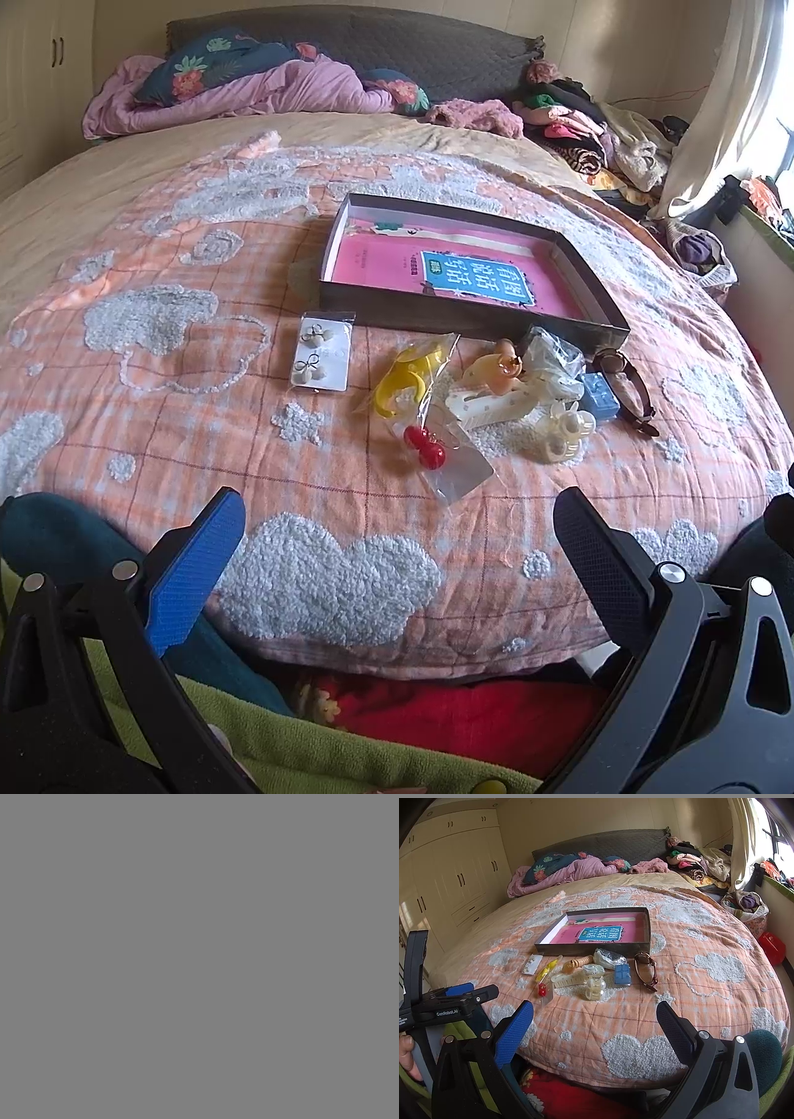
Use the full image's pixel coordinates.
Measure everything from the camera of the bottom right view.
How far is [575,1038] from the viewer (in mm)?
228

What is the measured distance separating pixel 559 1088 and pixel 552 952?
0.34 metres

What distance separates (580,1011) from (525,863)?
2.96 m

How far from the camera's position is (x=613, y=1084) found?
20.1cm

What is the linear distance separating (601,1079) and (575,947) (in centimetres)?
29.0

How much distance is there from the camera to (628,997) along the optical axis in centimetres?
26.4

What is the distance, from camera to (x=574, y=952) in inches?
14.61

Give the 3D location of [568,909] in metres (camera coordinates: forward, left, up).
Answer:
(0.652, 0.121, 0.229)

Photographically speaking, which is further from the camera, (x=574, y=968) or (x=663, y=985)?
(x=574, y=968)

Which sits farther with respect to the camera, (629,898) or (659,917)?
(629,898)

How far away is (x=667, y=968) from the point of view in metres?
0.29

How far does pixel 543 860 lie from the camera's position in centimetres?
138.2

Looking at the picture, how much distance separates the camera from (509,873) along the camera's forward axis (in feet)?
7.54

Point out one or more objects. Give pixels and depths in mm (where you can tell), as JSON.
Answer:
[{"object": "earring card", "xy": [532, 964], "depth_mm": 370}, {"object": "blue box", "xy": [621, 974], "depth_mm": 285}, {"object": "red container", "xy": [772, 949]}, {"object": "dark shallow box", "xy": [594, 948], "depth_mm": 347}, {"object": "bag", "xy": [542, 992], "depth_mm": 288}]

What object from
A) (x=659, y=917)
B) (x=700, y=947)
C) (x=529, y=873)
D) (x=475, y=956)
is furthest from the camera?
(x=529, y=873)

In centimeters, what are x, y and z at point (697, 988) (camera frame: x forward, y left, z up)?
(23.4, -19.1, -5.3)

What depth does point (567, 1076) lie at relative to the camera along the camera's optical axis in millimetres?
223

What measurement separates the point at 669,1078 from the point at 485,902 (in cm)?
286.3
